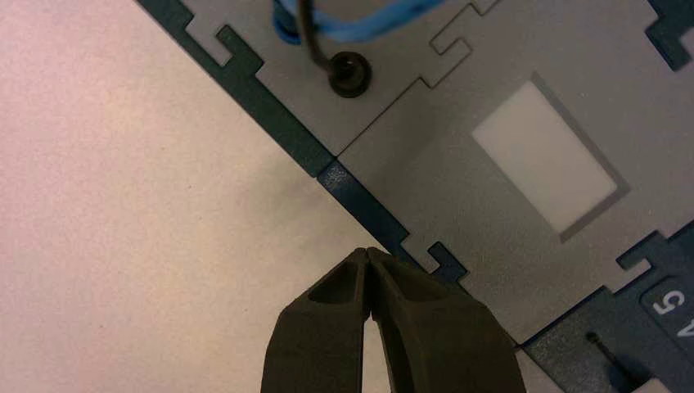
Find the distance between pixel [491, 354] and the camera.
It's roughly 2.8 inches from the lens.

What is the distance between the camera and pixel [342, 337]?
That's 2.9 inches.

What is the depth value of pixel [283, 365]?
2.7 inches.

Estimate depth: pixel [465, 327].
Close to 3.0 inches.

how far away is pixel [307, 354] from the camera in this shot
I'd estimate 2.8 inches.

